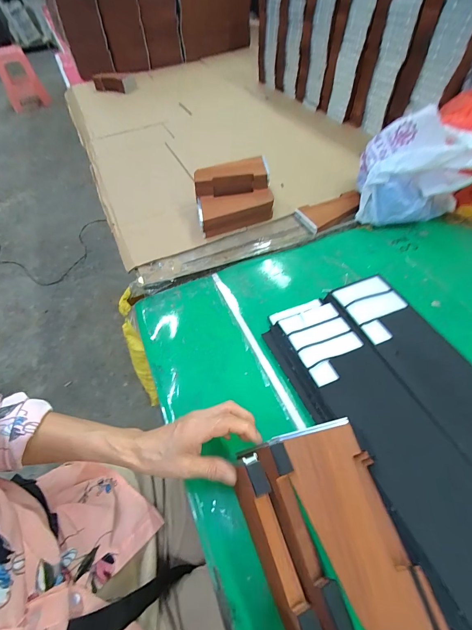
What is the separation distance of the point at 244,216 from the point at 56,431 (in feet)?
1.581

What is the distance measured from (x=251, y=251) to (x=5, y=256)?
1.815m

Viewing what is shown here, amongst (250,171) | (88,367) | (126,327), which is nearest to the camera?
(250,171)

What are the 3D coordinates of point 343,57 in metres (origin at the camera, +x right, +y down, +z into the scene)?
(0.290, -0.704, 0.825)

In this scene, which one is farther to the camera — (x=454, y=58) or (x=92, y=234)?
(x=92, y=234)

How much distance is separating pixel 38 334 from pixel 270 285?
130.3 centimetres

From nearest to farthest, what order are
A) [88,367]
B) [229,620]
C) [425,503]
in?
[229,620], [425,503], [88,367]

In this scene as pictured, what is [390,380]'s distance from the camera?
38.7 centimetres

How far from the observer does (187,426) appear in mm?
296

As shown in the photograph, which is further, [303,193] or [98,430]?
[303,193]

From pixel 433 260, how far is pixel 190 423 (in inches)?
20.24

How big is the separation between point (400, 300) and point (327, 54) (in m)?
0.856

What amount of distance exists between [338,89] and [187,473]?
106.1 centimetres

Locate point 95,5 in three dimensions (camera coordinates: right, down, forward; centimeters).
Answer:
(-56.1, -122.5, 115.1)

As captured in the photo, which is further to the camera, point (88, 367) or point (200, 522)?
point (88, 367)

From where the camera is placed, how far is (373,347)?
0.420m

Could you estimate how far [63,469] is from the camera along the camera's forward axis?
1.307ft

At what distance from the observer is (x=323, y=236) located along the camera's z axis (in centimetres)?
60.2

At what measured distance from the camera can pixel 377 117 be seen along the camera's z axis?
827 mm

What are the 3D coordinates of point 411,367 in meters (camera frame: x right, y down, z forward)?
(0.231, 0.070, 0.404)

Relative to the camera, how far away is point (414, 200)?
0.582 meters

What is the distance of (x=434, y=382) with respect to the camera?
39.0 cm

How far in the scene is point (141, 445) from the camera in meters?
0.298
